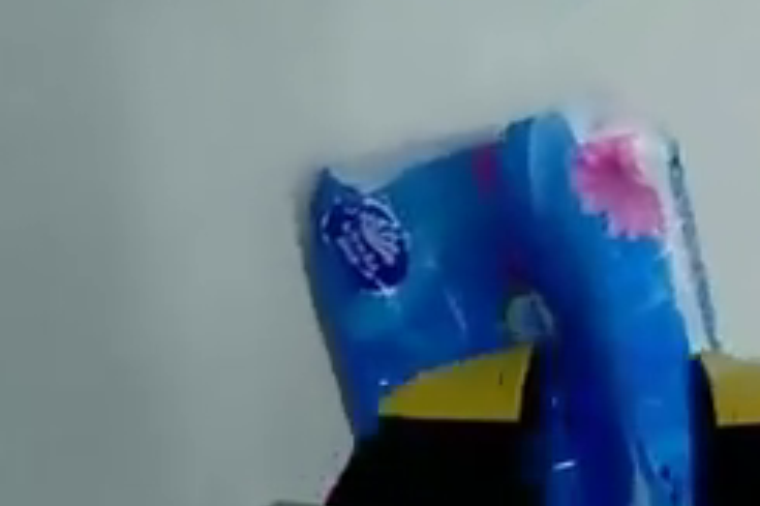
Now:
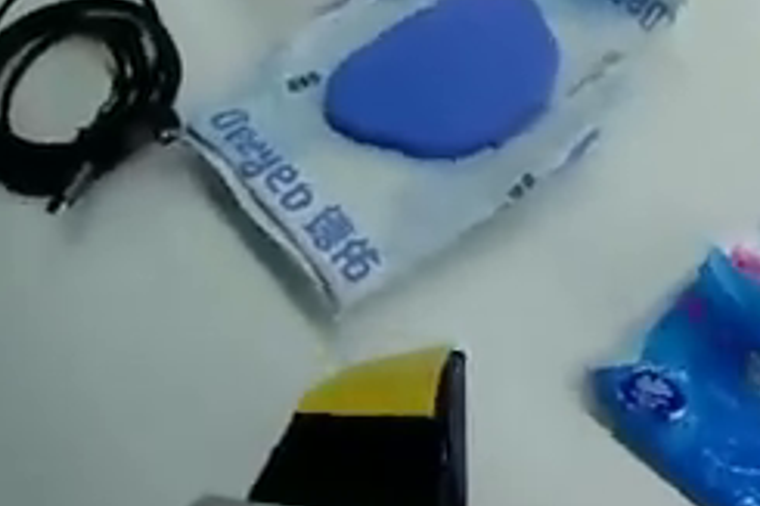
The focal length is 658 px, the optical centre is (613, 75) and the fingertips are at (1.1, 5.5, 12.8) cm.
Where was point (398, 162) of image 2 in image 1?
out of view
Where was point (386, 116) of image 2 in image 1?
out of view
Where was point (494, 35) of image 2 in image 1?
out of view
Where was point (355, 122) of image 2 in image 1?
out of view
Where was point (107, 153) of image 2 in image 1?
out of view
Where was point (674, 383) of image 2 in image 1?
[406, 250]
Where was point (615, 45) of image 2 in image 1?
out of view
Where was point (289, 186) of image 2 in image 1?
out of view
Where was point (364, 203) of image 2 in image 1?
out of view
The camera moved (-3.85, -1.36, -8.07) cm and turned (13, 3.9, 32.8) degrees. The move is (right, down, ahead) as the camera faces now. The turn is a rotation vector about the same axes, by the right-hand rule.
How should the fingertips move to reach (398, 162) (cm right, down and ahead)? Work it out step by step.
In image 1: out of view, so can't triangulate
Depth ≈ 23.8 cm
Right of the camera ≈ -8.1 cm
Down from the camera ≈ 3.3 cm
From the fingertips = (right, down, depth) − fingertips = (-8.1, 3.3, 23.8) − (1.1, 5.5, 12.8) = (-9.2, -2.2, 11.0) cm
Between the fingers? no
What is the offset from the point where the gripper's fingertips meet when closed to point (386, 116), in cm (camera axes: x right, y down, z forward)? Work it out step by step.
In image 1: out of view, so can't triangulate
Depth ≈ 24.5 cm
Right of the camera ≈ -8.9 cm
Down from the camera ≈ 1.6 cm
From the fingertips = (right, down, depth) − fingertips = (-8.9, 1.6, 24.5) − (1.1, 5.5, 12.8) = (-10.0, -3.9, 11.7) cm
Between the fingers? no
